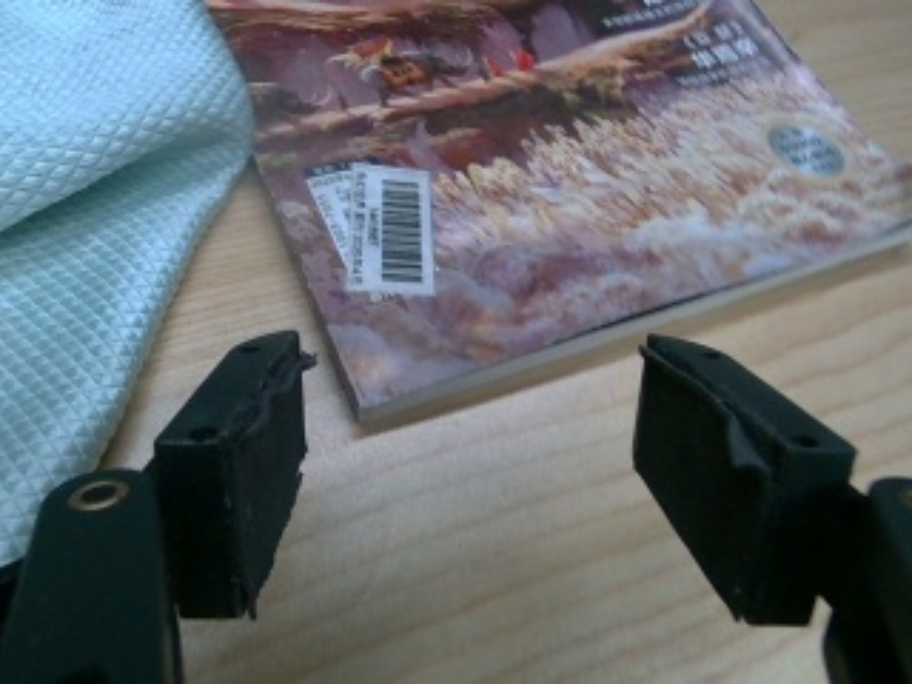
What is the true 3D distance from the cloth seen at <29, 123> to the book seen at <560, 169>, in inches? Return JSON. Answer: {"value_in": 5.0}
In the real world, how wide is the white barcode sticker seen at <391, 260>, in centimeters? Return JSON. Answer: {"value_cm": 1.9}
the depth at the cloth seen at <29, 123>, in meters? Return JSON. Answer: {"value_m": 0.125}
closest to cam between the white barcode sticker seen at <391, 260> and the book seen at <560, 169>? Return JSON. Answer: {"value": "white barcode sticker"}
